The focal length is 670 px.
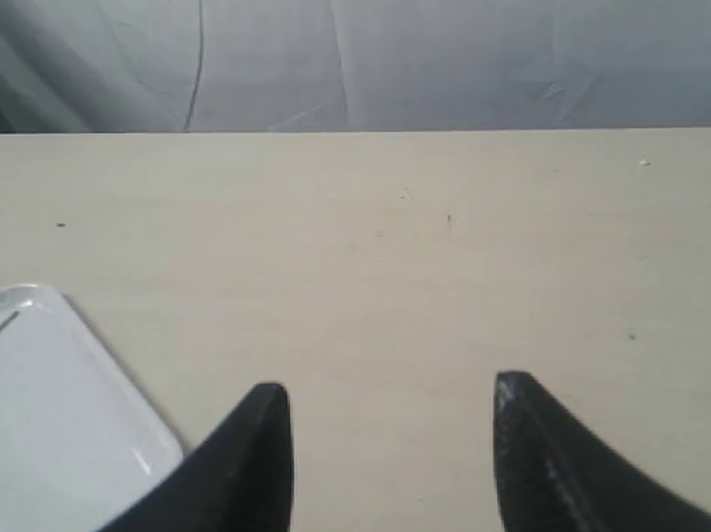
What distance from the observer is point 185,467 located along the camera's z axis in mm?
90

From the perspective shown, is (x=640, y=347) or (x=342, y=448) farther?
(x=640, y=347)

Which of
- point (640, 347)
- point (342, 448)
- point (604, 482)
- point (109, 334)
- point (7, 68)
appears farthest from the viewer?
point (7, 68)

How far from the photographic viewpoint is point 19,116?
3.458 ft

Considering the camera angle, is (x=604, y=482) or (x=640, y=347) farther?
(x=640, y=347)

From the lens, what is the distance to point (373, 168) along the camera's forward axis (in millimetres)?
613

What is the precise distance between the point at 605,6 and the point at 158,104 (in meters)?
0.568

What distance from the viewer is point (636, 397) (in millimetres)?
349

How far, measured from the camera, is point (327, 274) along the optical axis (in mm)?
477

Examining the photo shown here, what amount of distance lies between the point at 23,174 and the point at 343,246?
1.218ft

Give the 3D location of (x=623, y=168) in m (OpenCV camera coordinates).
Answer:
(0.227, -0.083, 0.560)

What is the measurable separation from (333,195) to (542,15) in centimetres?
31.1

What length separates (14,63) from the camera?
3.237ft

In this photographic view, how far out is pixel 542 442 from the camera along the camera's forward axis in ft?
0.297

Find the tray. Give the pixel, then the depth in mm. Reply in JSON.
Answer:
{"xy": [46, 396], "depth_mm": 400}

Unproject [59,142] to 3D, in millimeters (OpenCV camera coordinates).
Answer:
(-321, -135, 747)

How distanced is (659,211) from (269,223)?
11.94 inches

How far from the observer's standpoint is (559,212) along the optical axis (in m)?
0.511
